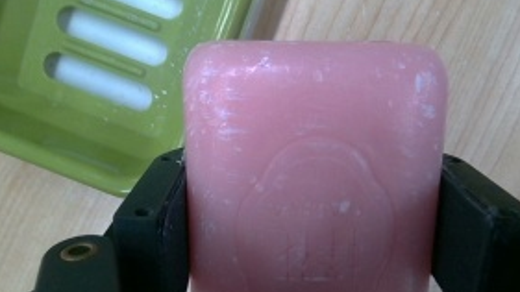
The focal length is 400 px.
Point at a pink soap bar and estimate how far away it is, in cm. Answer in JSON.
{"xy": [315, 115], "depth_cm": 6.5}
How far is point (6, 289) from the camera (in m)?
0.17
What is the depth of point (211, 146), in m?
0.07
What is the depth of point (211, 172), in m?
0.07
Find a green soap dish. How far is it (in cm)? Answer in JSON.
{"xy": [63, 28], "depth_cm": 14.3}
